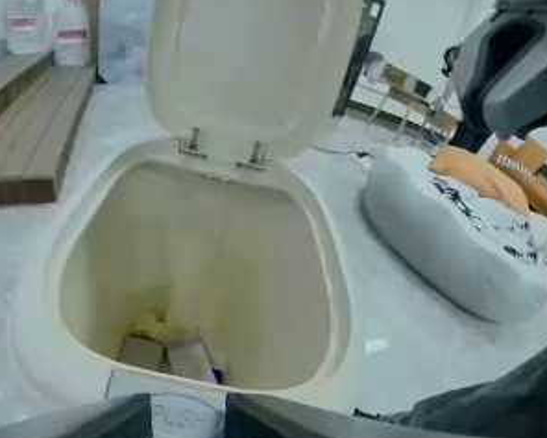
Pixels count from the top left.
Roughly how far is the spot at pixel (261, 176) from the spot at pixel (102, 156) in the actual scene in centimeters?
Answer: 90.1 centimeters
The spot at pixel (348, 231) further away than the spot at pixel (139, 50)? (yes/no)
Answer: No
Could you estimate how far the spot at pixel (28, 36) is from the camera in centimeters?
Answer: 121.8 centimeters
